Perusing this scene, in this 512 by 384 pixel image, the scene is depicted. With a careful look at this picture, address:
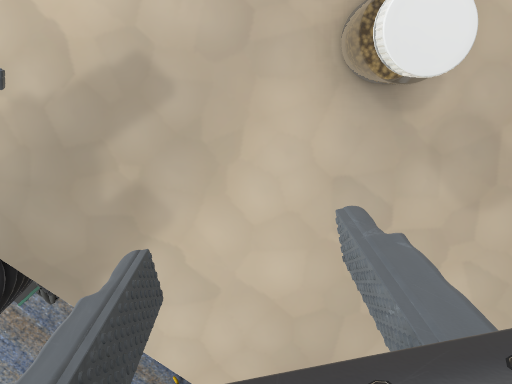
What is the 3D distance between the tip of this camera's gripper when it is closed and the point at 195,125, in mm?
188

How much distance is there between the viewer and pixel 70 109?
0.345 meters

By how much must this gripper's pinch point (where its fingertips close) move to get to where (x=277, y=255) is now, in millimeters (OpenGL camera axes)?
(22, -28, -194)

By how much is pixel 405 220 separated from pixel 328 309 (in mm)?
103

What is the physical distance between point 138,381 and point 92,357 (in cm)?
152.3

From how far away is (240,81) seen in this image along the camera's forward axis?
34.1cm

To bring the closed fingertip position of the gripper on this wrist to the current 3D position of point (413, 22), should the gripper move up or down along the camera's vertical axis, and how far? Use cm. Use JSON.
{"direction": "up", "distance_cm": 11.8}

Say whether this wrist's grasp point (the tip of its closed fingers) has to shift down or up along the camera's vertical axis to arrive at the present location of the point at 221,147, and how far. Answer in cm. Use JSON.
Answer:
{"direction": "up", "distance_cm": 6.2}

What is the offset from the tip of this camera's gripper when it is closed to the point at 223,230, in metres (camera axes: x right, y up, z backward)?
(-0.024, -0.006, -0.187)

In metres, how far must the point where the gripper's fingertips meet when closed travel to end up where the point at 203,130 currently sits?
0.186

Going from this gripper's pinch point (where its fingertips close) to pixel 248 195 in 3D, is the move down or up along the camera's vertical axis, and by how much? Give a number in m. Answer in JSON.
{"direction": "up", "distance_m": 0.023}

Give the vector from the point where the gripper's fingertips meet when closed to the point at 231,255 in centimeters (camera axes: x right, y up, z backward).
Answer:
(-1.7, -2.8, -19.3)

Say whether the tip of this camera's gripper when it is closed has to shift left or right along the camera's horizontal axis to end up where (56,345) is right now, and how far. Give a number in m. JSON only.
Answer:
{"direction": "left", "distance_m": 0.050}

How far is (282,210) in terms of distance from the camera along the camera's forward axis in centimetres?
36.7

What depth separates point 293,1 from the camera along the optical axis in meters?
0.327

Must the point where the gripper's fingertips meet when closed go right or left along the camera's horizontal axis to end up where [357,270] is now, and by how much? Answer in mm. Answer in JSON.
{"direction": "right", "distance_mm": 39}

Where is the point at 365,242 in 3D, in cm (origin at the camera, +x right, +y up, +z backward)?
(3.5, -1.6, -14.1)

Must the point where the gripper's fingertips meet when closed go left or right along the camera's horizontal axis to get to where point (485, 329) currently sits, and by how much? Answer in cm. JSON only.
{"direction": "right", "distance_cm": 4.9}

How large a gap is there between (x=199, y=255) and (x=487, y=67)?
0.274m

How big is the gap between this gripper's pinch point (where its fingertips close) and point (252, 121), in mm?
184
